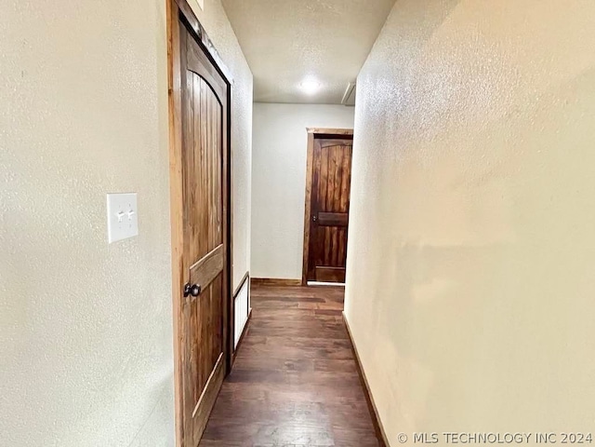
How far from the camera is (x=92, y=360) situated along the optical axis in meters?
0.77

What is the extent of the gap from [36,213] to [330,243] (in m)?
3.95

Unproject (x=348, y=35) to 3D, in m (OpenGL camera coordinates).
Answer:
(0.35, 1.28, -2.20)

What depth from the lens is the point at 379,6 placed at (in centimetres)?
183

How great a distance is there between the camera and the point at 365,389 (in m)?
2.09

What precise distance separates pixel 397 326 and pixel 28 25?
5.34 ft

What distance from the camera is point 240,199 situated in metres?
2.63

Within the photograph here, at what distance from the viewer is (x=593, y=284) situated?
0.56m

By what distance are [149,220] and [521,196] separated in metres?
1.03

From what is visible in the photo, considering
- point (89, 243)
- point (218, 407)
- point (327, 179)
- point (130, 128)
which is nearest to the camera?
point (89, 243)

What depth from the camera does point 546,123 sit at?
2.19 ft

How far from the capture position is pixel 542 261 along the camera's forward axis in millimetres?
667

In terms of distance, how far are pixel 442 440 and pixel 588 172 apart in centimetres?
96

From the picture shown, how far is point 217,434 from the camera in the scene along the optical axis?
5.73 ft

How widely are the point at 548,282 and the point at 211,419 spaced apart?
1.85m

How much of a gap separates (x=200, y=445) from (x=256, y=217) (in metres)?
2.93

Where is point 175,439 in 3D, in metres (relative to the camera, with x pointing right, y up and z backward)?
(-0.50, -0.88, -1.31)

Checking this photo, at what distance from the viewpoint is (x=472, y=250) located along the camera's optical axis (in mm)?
919

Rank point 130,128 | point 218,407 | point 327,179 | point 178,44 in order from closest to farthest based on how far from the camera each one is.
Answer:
point 130,128, point 178,44, point 218,407, point 327,179

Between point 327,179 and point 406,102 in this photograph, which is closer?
point 406,102

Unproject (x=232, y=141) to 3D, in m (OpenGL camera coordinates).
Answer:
(-0.45, 0.58, -2.24)

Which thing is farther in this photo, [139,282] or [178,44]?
[178,44]

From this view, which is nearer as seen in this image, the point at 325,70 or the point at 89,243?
the point at 89,243
